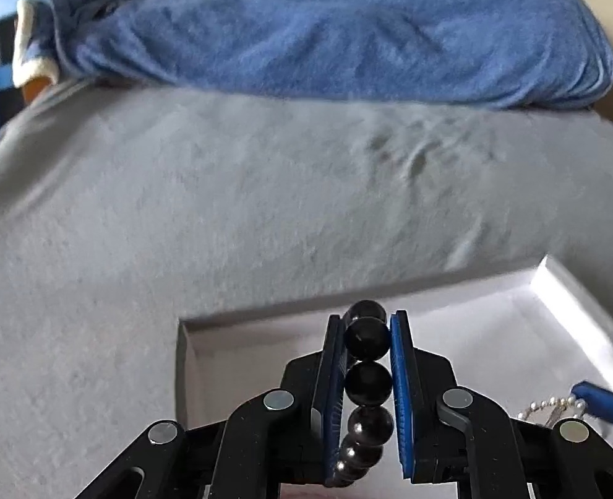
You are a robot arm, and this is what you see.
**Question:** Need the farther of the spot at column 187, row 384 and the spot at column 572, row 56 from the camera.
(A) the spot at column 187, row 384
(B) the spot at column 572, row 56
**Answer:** B

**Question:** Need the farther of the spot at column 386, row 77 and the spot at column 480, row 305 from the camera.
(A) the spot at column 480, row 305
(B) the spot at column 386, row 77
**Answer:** B

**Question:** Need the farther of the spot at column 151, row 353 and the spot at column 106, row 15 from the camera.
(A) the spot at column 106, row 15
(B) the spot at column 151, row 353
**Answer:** A

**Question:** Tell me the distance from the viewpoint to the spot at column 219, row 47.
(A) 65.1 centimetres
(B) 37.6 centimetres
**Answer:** A

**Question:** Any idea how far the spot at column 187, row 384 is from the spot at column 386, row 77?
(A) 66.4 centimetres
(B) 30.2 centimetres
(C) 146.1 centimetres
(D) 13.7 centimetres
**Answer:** A

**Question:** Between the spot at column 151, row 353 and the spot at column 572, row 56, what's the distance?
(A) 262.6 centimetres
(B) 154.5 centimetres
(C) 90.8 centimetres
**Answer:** C

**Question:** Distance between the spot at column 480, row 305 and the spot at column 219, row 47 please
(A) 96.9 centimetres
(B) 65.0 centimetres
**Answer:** B

